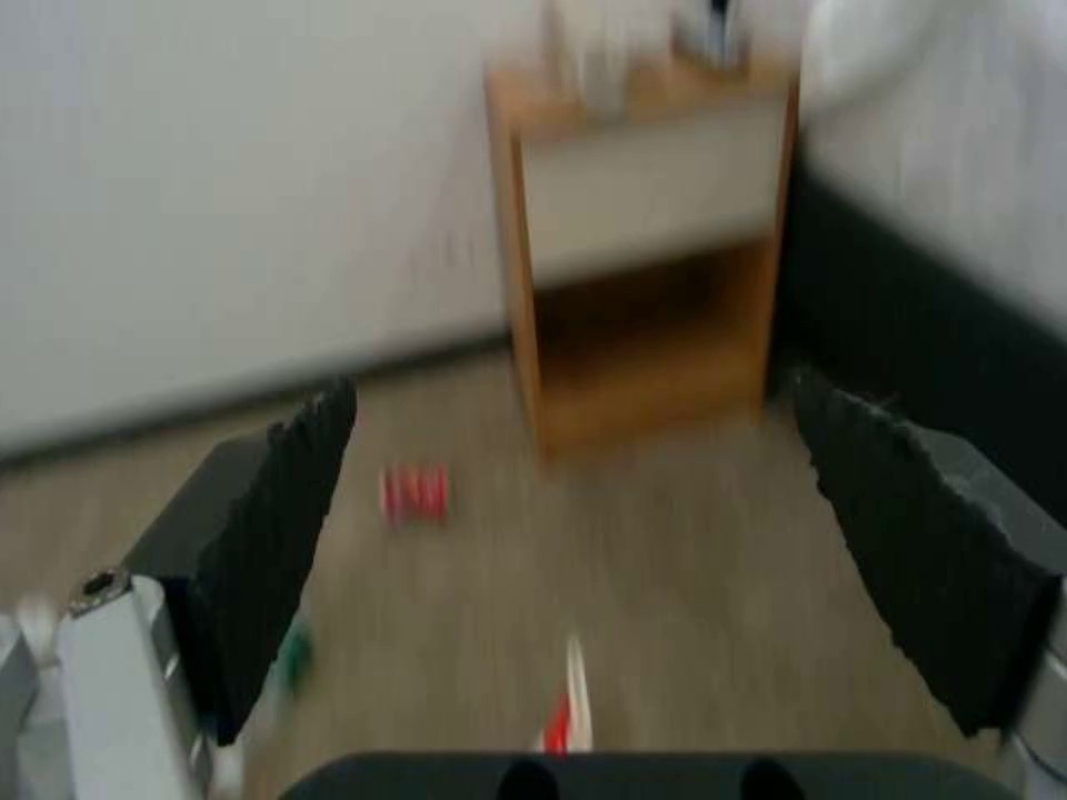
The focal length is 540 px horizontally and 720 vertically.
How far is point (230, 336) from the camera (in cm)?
103.5
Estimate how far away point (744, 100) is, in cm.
69.0
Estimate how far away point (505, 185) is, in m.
0.787
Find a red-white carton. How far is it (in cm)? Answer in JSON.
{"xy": [566, 712], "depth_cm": 61.4}
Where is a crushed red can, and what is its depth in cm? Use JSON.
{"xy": [414, 495], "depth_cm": 88.0}
